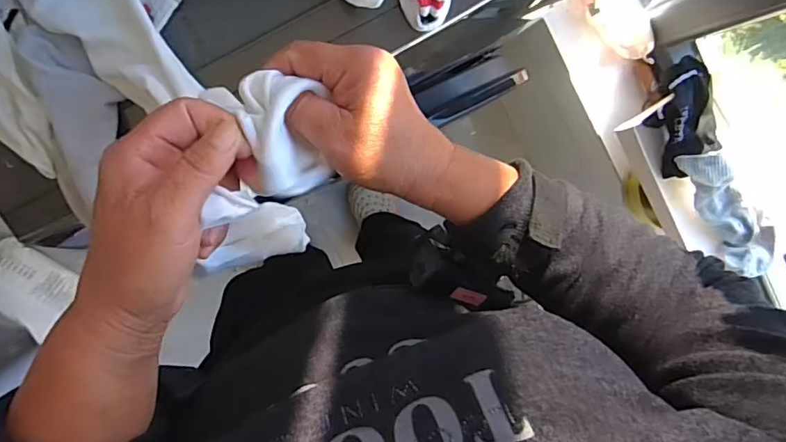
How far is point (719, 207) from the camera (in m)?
0.722
